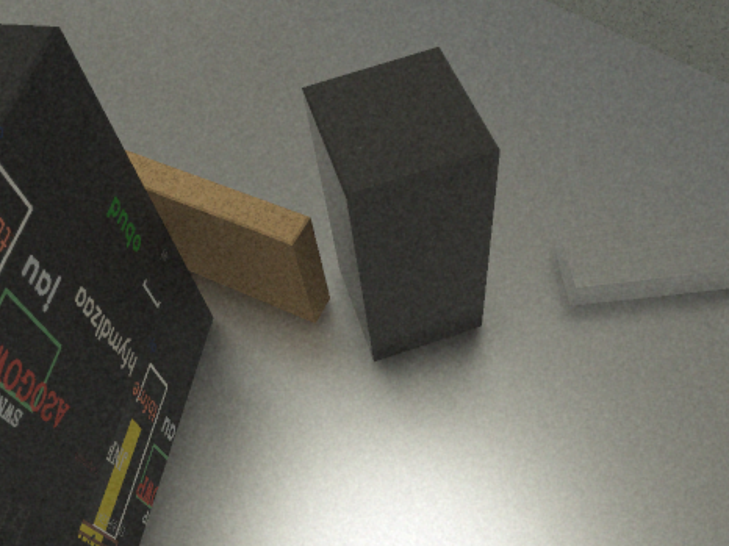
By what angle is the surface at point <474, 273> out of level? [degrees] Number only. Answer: 90
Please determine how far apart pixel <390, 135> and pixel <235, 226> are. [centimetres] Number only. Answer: 8
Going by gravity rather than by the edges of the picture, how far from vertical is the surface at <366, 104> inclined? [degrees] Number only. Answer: 90
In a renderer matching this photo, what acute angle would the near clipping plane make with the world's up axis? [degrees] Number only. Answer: 58
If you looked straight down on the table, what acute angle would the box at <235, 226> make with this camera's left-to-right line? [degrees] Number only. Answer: 26
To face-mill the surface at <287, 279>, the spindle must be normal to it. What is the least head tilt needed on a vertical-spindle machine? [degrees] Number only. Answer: 90
